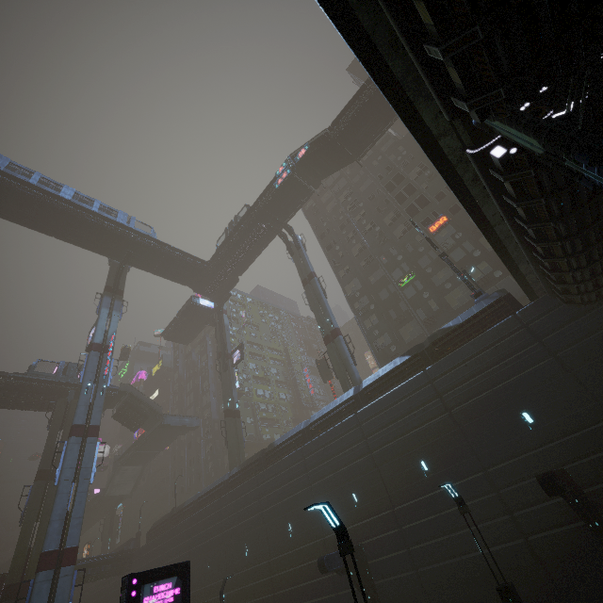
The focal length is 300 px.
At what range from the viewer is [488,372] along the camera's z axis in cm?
1670

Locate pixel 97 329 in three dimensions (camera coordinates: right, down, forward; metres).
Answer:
(-22.88, 3.12, 33.81)

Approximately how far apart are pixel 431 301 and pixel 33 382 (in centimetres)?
4765

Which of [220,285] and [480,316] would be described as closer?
[480,316]

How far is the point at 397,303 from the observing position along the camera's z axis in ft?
116

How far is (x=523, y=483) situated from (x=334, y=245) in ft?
115

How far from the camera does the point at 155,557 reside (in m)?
34.4

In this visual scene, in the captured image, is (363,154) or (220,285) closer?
(363,154)

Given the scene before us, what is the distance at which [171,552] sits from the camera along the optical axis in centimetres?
3219

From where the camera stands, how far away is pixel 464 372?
1759 centimetres

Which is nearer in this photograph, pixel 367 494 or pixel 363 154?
pixel 367 494

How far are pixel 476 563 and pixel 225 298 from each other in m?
42.4

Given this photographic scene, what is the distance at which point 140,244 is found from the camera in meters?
39.8

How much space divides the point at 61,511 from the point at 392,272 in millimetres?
37035

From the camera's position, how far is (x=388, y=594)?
54.8 feet

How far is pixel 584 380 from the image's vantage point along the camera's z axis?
553 inches

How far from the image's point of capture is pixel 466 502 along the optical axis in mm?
15711

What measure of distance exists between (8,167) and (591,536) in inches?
2185

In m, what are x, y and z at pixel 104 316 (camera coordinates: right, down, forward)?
(-23.20, 1.72, 35.44)

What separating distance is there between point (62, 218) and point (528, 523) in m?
47.8

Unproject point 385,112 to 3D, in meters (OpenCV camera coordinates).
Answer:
(9.17, -20.54, 32.78)

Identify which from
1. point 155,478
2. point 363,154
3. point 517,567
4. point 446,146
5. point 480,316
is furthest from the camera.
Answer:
point 155,478

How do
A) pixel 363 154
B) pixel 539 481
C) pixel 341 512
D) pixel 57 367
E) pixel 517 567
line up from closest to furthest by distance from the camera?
pixel 539 481 → pixel 517 567 → pixel 341 512 → pixel 363 154 → pixel 57 367
